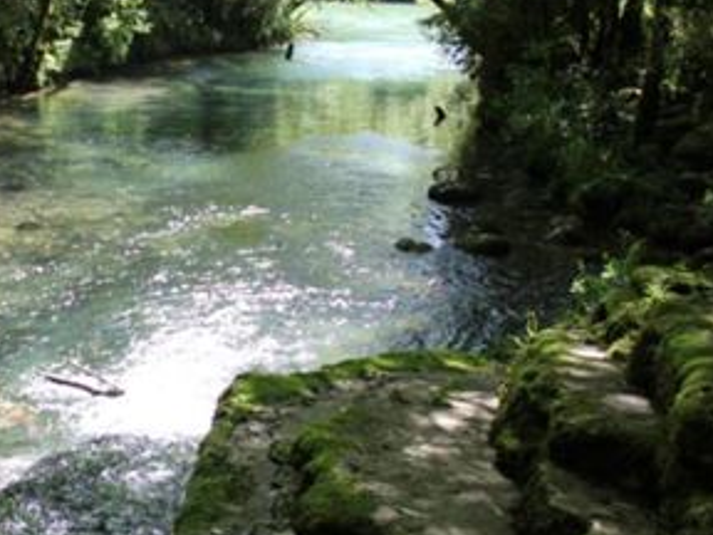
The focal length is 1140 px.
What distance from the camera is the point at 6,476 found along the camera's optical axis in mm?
7789

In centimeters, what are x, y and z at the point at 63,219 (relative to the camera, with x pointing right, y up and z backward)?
(-407, 66, -1549)

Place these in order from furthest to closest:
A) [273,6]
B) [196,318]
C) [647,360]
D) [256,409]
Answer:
1. [273,6]
2. [196,318]
3. [256,409]
4. [647,360]

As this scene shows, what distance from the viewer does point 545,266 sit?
14447 millimetres

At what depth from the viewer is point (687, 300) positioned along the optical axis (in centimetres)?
639

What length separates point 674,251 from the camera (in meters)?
14.0

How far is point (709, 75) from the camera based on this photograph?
683 inches

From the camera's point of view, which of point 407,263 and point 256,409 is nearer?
point 256,409

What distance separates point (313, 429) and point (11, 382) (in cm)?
445

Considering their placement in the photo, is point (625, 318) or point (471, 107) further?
point (471, 107)

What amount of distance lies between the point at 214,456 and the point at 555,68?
16.1 meters

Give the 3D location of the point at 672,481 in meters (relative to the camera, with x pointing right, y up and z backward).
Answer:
(1.25, -0.85, -4.88)

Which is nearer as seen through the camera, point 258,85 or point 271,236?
point 271,236

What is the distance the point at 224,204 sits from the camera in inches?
667

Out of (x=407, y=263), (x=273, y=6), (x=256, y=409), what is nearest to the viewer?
(x=256, y=409)

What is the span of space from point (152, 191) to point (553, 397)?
12.4 meters

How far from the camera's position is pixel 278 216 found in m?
16.4

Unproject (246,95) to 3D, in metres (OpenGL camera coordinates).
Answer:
(-2.85, 4.47, -29.30)

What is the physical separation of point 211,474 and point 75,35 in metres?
24.3

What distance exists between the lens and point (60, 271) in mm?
13156

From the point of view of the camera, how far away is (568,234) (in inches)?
606

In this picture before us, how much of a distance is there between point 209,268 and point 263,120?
484 inches

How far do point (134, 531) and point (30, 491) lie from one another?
85 centimetres
